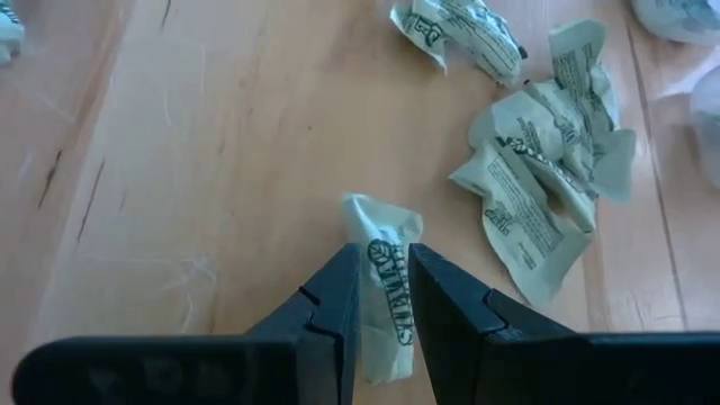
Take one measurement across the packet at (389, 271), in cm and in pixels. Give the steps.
Physical size: about 5.3 cm
Opposite edges: (381, 203), (402, 377)
Size in pixels = sqrt((402 - 381)^2 + (377 - 203)^2) = 175 px
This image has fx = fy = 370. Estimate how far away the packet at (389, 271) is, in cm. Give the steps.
Depth = focal length * physical size / size in pixels = 370 * 5.3 / 175 = 11.2 cm
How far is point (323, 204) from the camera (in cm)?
12.4
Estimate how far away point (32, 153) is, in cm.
10.9
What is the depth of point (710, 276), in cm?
15.1
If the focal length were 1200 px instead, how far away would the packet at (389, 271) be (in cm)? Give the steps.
Depth = focal length * physical size / size in pixels = 1200 * 5.3 / 175 = 36.3 cm
